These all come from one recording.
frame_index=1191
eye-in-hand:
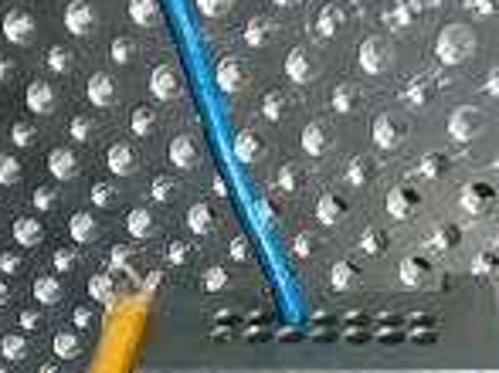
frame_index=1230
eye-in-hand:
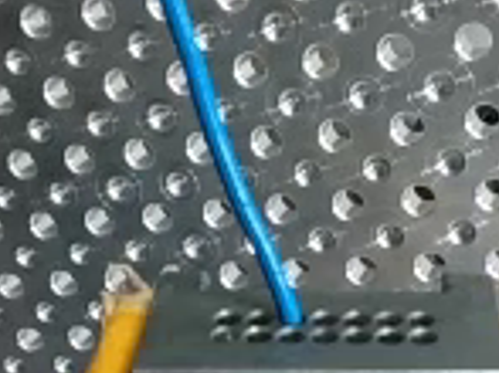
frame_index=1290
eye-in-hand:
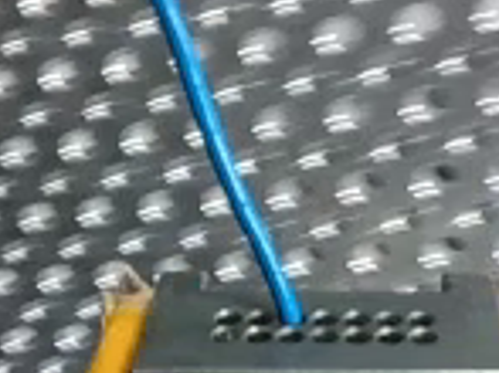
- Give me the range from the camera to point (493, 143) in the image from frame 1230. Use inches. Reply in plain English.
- The camera sees point (493, 143) in the image from frame 1230 at a depth of 10.1 in.
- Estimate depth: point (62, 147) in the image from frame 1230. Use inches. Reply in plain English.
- Measured from the camera, point (62, 147) in the image from frame 1230 is 12.0 in away.
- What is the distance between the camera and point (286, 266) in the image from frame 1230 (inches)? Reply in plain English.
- The camera sees point (286, 266) in the image from frame 1230 at a depth of 11.5 in.
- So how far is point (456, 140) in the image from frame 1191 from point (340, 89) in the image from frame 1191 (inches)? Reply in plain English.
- Taking depth into account, point (456, 140) in the image from frame 1191 and point (340, 89) in the image from frame 1191 are 1.3 in apart.
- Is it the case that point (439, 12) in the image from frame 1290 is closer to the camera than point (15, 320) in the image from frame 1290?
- yes
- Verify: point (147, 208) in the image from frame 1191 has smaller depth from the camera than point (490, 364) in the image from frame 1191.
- no
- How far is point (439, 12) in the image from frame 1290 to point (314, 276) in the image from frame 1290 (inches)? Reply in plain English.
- Point (314, 276) in the image from frame 1290 lies at a distance from point (439, 12) in the image from frame 1290 of about 3.2 in.
